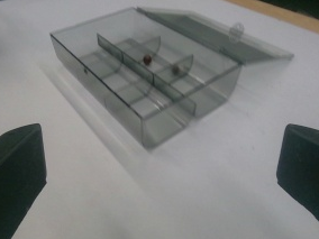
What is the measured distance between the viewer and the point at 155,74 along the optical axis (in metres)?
0.26

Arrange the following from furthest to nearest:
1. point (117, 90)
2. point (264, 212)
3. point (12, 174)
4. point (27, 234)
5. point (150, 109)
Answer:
point (117, 90) → point (150, 109) → point (264, 212) → point (27, 234) → point (12, 174)

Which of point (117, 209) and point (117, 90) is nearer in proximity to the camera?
point (117, 209)

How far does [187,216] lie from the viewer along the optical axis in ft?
0.59

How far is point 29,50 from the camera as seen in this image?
333 millimetres

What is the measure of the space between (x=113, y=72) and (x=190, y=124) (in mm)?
116

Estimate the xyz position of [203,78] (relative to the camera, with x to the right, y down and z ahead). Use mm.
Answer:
(50, -48, 285)

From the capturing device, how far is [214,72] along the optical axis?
0.27 metres

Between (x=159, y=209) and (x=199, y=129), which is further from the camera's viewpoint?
(x=199, y=129)

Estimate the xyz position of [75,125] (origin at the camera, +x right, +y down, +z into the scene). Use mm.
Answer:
(-83, 6, 235)

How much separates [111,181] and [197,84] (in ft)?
0.48

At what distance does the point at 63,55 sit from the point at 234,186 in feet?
0.74

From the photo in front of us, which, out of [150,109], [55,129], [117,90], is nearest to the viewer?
[55,129]

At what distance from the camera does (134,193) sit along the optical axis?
189 mm

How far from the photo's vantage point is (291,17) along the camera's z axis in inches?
18.09

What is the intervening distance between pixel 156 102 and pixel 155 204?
4.33 inches

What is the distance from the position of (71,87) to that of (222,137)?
176 millimetres

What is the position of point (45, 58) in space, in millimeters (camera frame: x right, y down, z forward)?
(-156, -83, 318)

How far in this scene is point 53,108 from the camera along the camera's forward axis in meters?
0.25

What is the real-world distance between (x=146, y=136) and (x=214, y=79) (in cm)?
8.0

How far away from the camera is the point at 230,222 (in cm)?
17.9

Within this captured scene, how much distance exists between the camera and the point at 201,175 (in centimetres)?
20.5

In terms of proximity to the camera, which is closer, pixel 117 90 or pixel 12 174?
pixel 12 174
